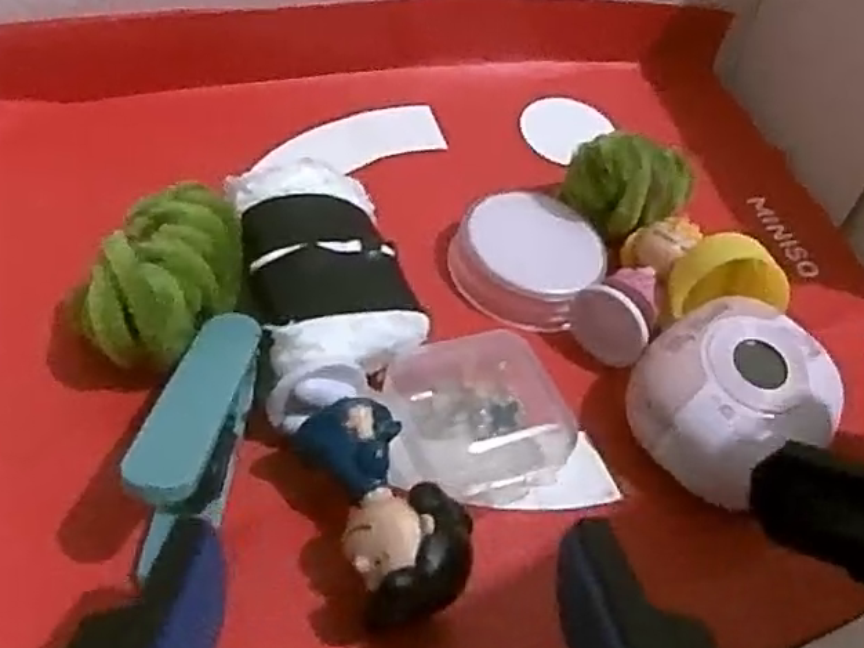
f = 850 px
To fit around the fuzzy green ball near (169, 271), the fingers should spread 0.03 m.
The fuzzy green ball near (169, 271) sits 0.17 m from the camera.
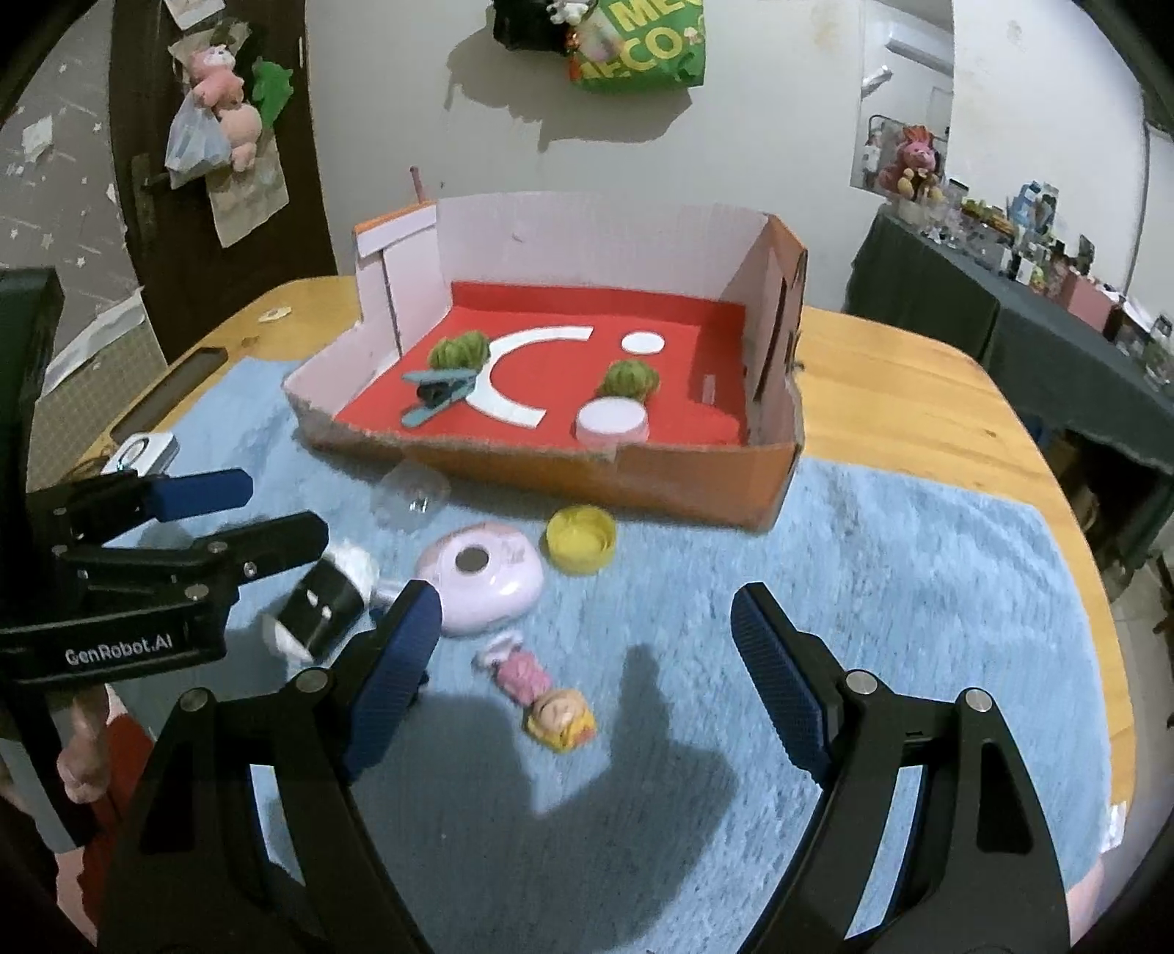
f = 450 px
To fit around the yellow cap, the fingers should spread 0.03 m.
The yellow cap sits 0.20 m from the camera.
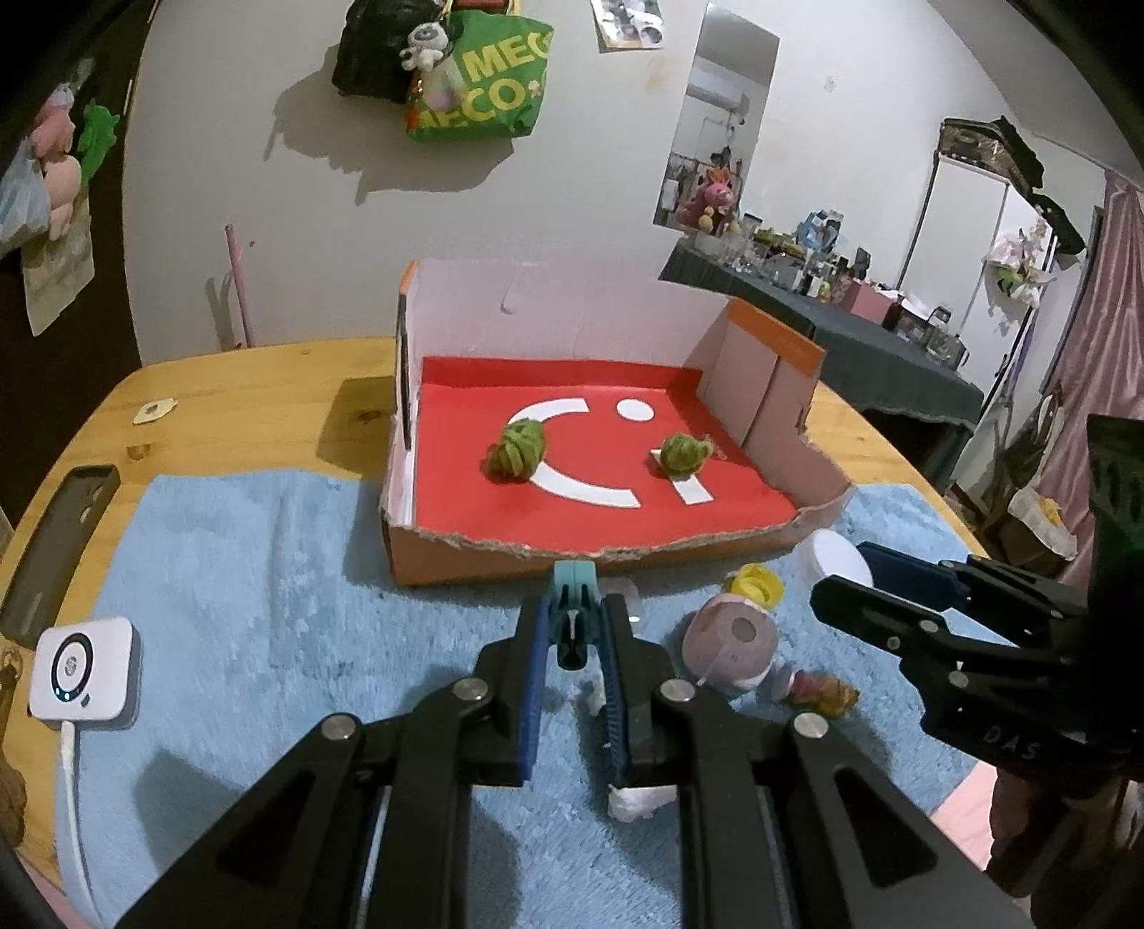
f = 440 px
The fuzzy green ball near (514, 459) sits 0.26 m from the camera.
